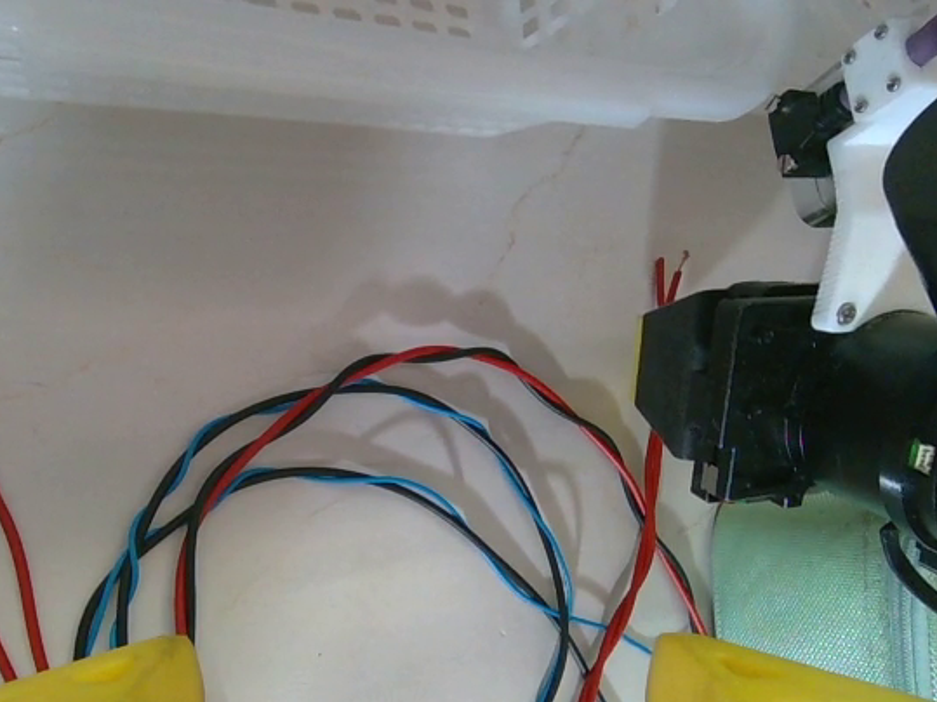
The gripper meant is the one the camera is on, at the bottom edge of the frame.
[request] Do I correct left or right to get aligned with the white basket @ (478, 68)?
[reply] right
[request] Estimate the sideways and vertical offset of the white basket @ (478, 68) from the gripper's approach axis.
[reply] right by 0.012m, up by 0.076m
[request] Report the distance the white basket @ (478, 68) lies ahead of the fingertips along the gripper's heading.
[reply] about 0.102m
